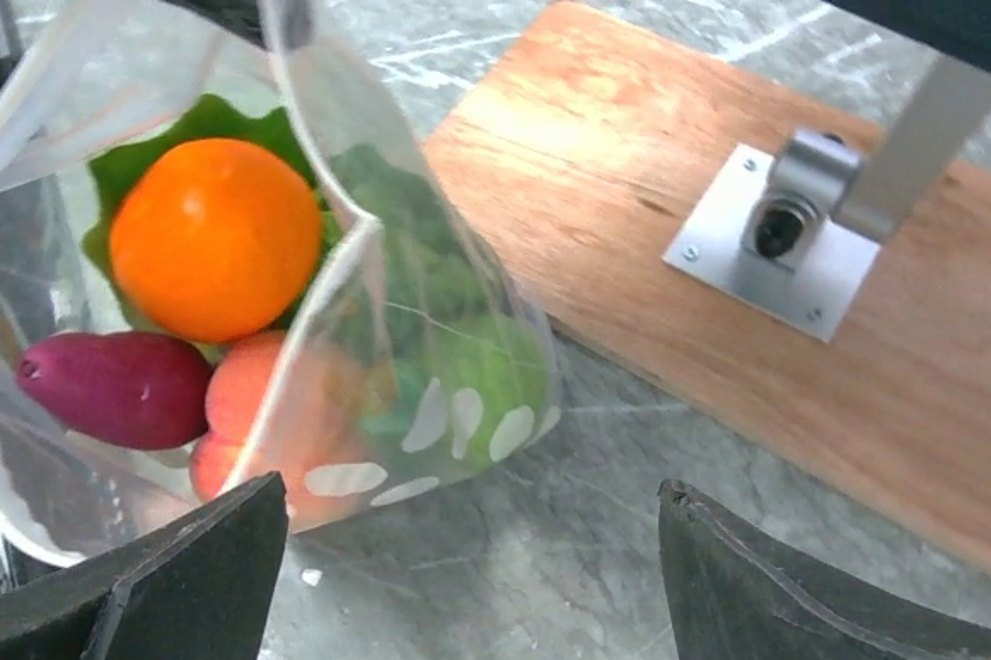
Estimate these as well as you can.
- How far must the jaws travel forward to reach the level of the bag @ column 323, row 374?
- Close to 53 mm.
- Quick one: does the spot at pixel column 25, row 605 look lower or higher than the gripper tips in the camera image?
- In the camera image, the spot at pixel column 25, row 605 appears lower than the gripper tips.
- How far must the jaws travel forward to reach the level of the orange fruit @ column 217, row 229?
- Close to 128 mm.
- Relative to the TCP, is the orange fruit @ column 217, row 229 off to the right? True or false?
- false
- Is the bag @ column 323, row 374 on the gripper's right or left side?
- Left, that's it.
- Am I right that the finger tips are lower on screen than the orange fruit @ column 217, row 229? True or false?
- True.
